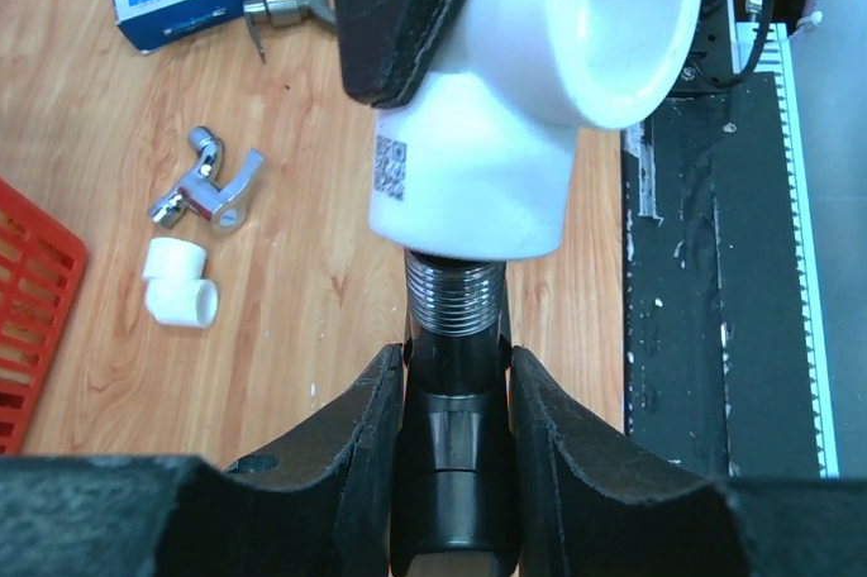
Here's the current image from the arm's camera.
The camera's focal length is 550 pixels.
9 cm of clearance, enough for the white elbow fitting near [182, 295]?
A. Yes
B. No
A. Yes
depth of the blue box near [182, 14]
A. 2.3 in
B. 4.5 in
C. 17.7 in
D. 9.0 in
C. 17.7 in
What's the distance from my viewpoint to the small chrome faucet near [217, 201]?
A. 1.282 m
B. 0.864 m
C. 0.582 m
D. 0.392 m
D. 0.392 m
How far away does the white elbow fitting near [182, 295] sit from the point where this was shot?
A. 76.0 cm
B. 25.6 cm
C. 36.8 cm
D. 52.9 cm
C. 36.8 cm
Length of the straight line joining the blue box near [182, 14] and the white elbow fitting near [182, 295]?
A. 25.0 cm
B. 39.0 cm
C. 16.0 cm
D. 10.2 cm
A. 25.0 cm
